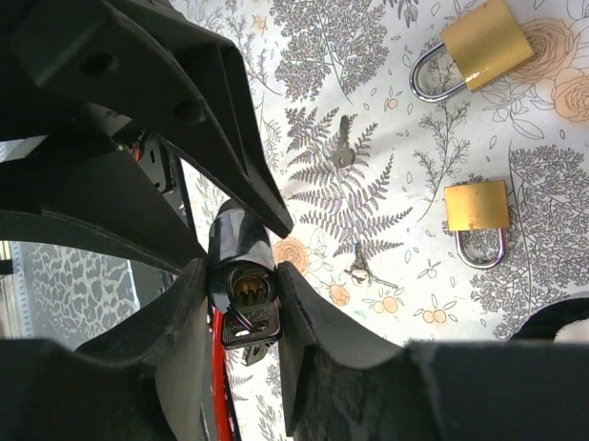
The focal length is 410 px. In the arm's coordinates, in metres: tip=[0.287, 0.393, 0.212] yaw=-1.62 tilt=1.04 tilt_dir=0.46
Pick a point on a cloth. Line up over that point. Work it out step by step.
Cloth: pixel (543, 131)
Where the gripper would land: (421, 236)
Error right in the image ≈ 0.076 m
Error up in the image ≈ 0.069 m
Image right, in the arm's axes = (cos(yaw), sin(yaw)) = (cos(-1.62), sin(-1.62)) = (-0.049, -0.999)
Image up, in the arm's axes = (-sin(yaw), cos(yaw)) = (0.999, -0.049)
Move = error right · image right + error up · image up = 0.076 · (-0.049, -0.999) + 0.069 · (0.999, -0.049) = (0.065, -0.079) m
Goal = tip + move = (0.287, 0.393) + (0.065, -0.079) = (0.352, 0.314) m
Length of the move = √(0.065² + (-0.079)²) = 0.102 m
Lined up to begin with (within 0.02 m)? 0.102 ≥ 0.02, so no
